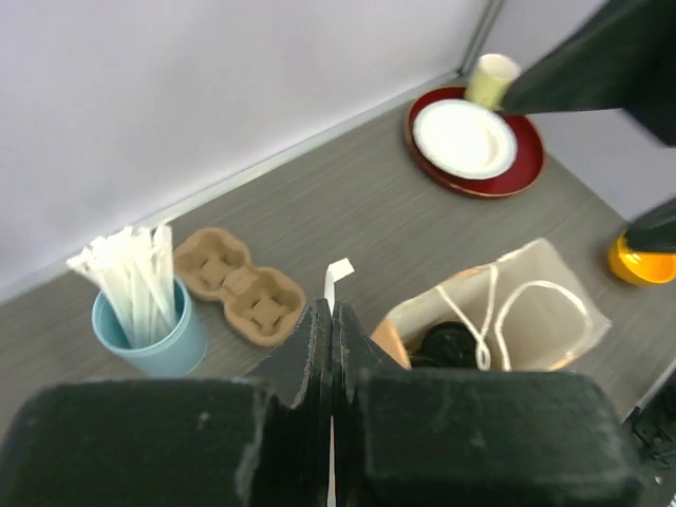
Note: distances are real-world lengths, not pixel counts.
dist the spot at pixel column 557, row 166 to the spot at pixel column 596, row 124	4.2 in
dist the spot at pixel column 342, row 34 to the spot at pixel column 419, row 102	10.2 in
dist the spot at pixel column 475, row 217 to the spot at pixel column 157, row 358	23.6 in
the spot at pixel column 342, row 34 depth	27.3 in
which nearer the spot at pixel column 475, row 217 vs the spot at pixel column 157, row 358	The spot at pixel column 157, row 358
